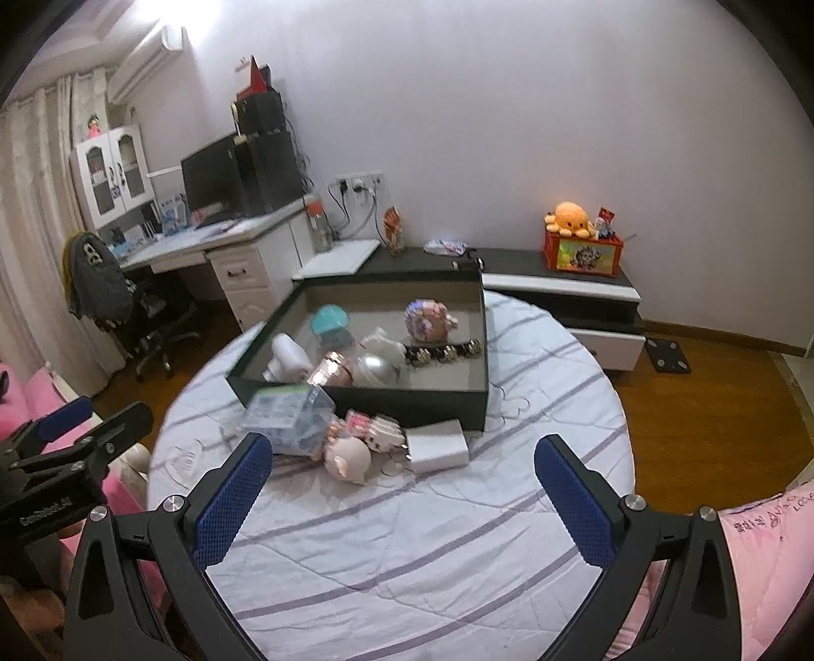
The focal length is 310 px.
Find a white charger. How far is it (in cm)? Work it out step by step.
Pixel: (437, 446)
Opposite edges: (407, 453), (466, 442)
Size in the image = √((466 − 407)² + (453 − 442)²) = 60 px
True size ≈ 5.1 cm
Depth = focal length × true size ÷ size in the image = 310 × 5.1 ÷ 60 = 26.4 cm
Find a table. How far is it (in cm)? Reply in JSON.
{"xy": [407, 548], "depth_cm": 20.5}
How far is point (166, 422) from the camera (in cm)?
33.0
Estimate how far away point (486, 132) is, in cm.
105.3
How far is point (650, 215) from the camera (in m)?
1.013
